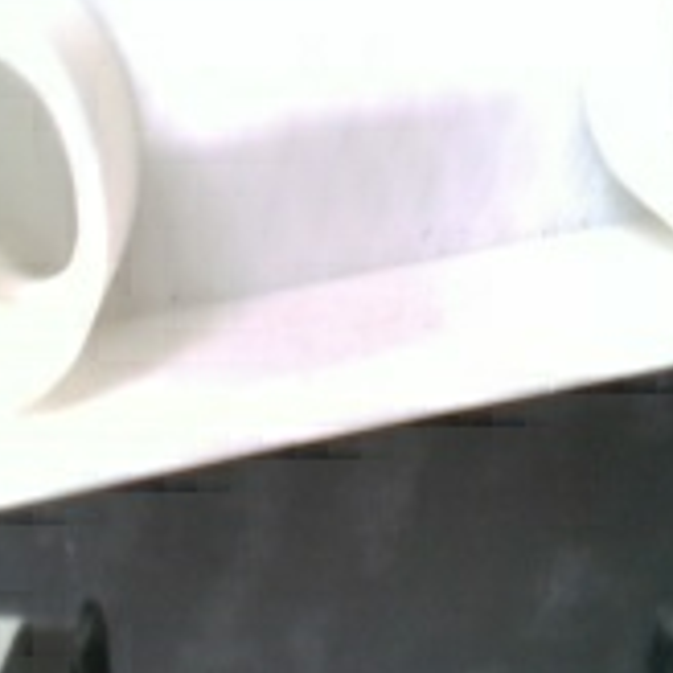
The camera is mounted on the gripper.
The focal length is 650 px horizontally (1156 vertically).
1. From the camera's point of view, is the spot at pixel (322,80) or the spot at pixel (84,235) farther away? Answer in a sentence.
The spot at pixel (322,80) is further away.
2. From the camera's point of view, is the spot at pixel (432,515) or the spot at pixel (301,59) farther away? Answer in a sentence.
The spot at pixel (432,515) is further away.
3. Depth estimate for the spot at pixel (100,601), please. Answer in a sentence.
It's 13.4 cm away.
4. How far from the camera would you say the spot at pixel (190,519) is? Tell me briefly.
About 13.3 cm.
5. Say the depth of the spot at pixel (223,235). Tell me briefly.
Roughly 12.2 cm.
